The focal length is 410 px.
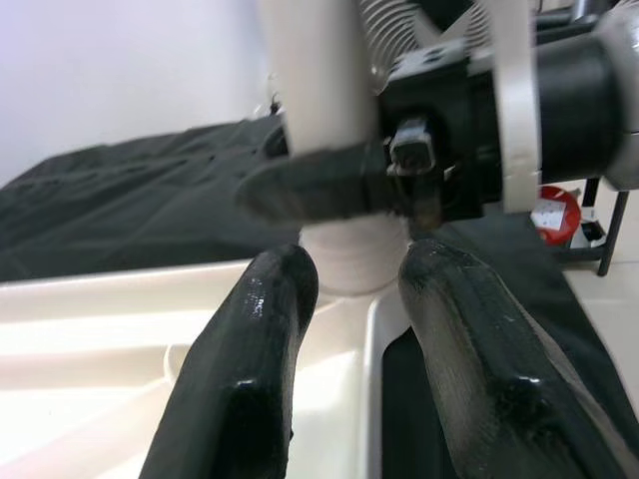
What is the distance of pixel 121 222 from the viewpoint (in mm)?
397

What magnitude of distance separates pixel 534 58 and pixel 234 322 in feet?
0.394

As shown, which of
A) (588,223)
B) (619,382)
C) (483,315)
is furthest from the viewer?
(588,223)

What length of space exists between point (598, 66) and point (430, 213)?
0.212 ft

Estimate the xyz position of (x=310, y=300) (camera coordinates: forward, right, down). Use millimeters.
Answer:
(93, -3, 14)

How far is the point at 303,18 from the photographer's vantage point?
0.134m

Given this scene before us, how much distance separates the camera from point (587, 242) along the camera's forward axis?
1.076 metres

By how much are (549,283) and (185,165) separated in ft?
1.364

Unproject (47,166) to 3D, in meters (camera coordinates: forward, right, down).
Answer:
(0.597, -0.412, -0.114)

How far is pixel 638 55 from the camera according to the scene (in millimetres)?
111

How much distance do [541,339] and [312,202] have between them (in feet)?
0.323

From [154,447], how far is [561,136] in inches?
5.20

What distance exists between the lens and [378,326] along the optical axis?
0.642 ft

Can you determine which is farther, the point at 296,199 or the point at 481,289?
the point at 296,199

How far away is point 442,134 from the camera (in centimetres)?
12.6

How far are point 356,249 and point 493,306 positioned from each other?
112mm

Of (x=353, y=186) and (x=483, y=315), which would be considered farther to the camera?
(x=353, y=186)

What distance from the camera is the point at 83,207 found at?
45.3 cm

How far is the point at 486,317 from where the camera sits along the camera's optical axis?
0.063m

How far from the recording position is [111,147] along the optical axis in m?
0.623

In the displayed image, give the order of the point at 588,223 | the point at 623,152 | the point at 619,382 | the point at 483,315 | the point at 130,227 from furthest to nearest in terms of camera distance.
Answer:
the point at 588,223 > the point at 130,227 > the point at 619,382 > the point at 623,152 > the point at 483,315

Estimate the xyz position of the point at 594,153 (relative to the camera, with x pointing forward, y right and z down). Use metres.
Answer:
(0.124, 0.085, -0.028)

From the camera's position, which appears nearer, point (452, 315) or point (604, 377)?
point (452, 315)
